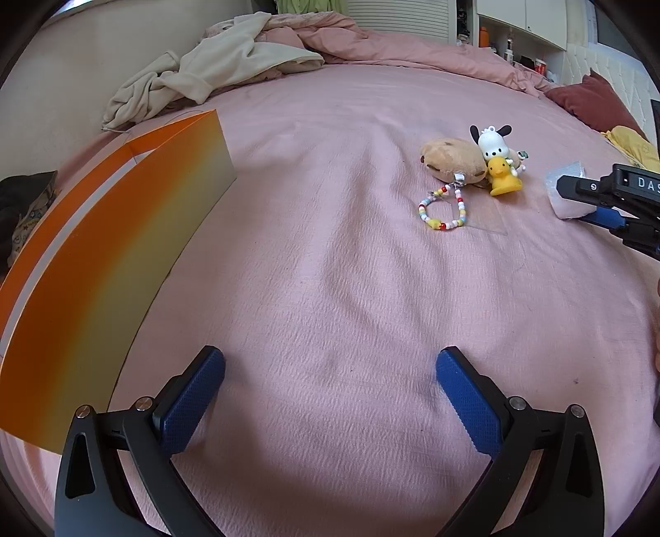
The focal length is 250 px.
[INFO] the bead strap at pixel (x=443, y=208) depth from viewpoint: 14.8 centimetres
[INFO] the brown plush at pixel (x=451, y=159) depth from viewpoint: 14.8 centimetres
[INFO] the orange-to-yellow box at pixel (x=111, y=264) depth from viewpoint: 8.7 centimetres
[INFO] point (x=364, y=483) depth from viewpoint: 6.7 centimetres
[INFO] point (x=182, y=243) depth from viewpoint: 14.2 centimetres
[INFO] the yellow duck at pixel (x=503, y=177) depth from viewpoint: 14.4 centimetres
